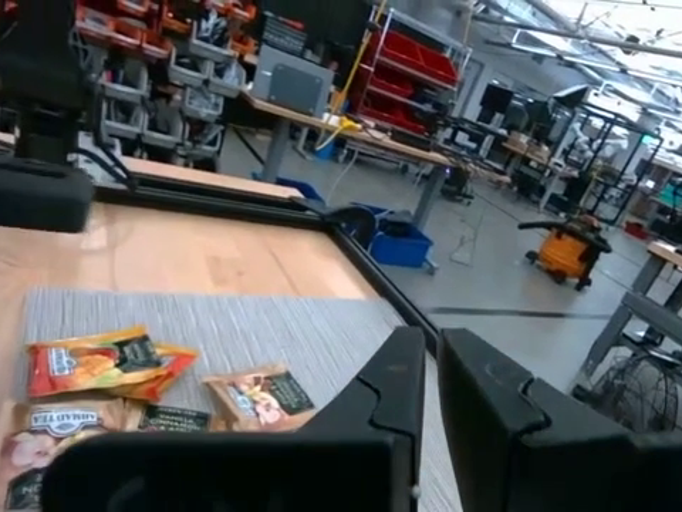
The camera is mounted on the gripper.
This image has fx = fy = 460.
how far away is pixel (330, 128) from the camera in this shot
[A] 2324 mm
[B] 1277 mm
[A]
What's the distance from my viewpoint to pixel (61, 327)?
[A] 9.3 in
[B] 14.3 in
[B]
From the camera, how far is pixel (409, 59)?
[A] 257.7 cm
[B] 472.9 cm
[B]
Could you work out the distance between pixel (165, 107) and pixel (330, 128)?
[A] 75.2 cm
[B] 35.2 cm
[A]
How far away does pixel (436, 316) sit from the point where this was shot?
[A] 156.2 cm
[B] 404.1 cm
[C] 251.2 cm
[C]
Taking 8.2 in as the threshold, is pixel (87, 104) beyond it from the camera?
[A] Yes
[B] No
[A]
